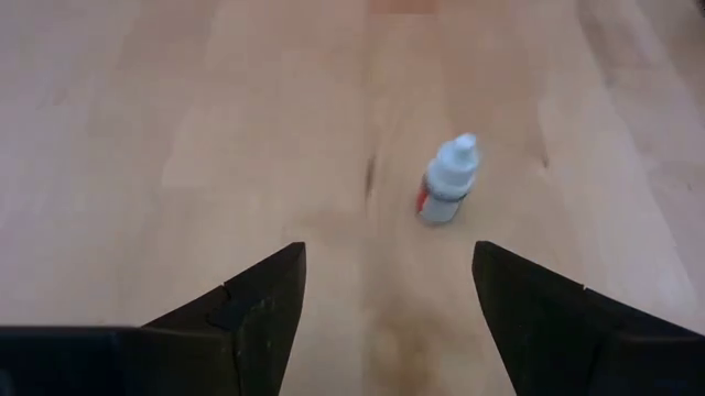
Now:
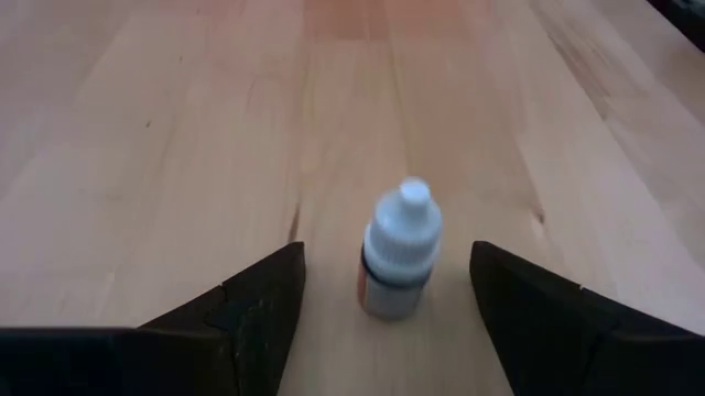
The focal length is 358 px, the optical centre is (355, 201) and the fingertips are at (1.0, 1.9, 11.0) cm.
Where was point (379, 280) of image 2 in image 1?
[433, 195]
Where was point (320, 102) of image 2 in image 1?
[384, 69]
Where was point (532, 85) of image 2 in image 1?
[554, 56]
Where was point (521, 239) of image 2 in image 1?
[530, 179]
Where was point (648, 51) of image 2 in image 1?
[663, 23]
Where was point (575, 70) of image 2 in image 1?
[592, 43]
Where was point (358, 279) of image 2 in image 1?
[418, 197]
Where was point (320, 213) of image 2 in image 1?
[389, 156]
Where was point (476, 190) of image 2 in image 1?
[500, 142]
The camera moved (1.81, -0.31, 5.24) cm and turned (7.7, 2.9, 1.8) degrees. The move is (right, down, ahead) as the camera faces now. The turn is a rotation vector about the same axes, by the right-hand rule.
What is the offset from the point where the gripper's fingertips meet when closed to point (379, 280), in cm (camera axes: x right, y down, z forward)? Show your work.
Same point in image 1: (433, 195)
Lens distortion: small
Without the rotation = (433, 195) rotated by (-7.7, -2.9, -1.8) degrees = (415, 241)
Disparity in y = 241 − 280 = -39 px
Pixels from centre = 241 − 201 = 40 px
Depth = (focal length × move down − pixels from centre × move ahead) / disparity = (358 × (-0.31) − 40 × 5.24) / (-39) = (-110.98 − 209.6) / (-39) = -320.58 / (-39) = 8.2 cm
Right of the camera = (x − centre x) × depth / focal length = (379 − 355) × 8.2 / 358 = 0.5 cm
Down from the camera = (y − centre y) × depth / focal length = (280 − 201) × 8.2 / 358 = 1.8 cm
From the fingertips = (right, down, depth) − fingertips = (0.5, 1.8, 8.2) − (1.0, 1.9, 11.0) = (-0.5, -0.1, -2.8) cm
Between the fingers? maybe
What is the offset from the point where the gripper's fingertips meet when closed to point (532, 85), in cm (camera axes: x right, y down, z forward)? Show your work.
Same point in image 1: (554, 56)
Lens distortion: small
Without the rotation = (554, 56) rotated by (-7.7, -2.9, -1.8) degrees = (519, 107)
Disparity in y = 107 − 85 = 22 px
Pixels from centre = 107 − 201 = -94 px
Depth = (focal length × move down − pixels from centre × move ahead) / disparity = (358 × (-0.31) − (-94) × 5.24) / 22 = (-110.98 − (-492.56)) / 22 = 381.58 / 22 = 17.3 cm
Right of the camera = (x − centre x) × depth / focal length = (532 − 355) × 17.3 / 358 = 8.6 cm
Down from the camera = (y − centre y) × depth / focal length = (85 − 201) × 17.3 / 358 = -5.6 cm
From the fingertips = (right, down, depth) − fingertips = (8.6, -5.6, 17.3) − (1.0, 1.9, 11.0) = (7.6, -7.5, 6.3) cm
Between the fingers? no
